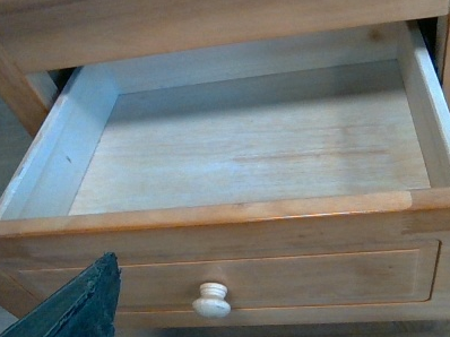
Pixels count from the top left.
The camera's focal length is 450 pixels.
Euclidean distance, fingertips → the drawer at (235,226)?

15.7 centimetres

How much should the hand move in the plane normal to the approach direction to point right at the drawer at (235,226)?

2.2 centimetres to the left; 8.9 centimetres down

